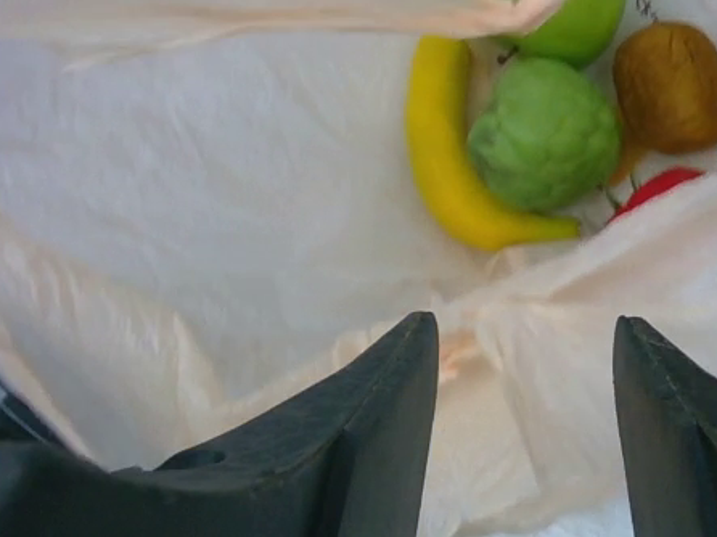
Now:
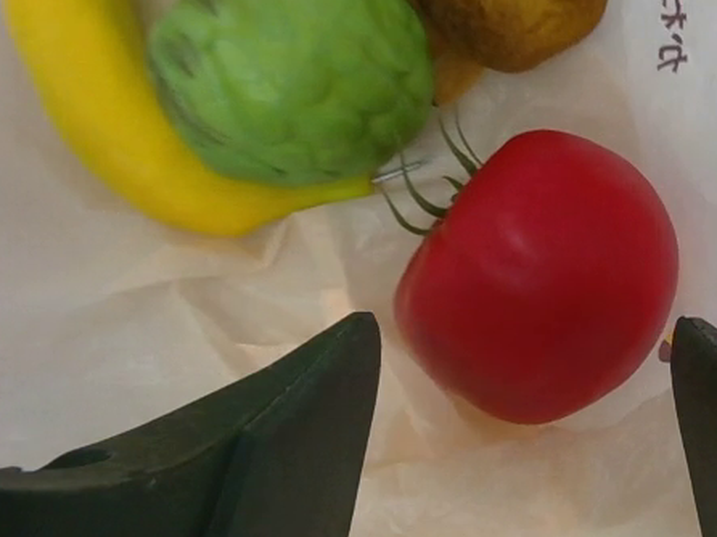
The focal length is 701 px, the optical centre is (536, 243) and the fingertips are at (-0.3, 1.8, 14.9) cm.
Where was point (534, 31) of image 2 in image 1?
[684, 124]
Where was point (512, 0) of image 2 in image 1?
[674, 104]
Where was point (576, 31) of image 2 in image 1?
[711, 134]
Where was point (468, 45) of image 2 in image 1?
[645, 133]
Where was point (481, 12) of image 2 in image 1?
[652, 111]
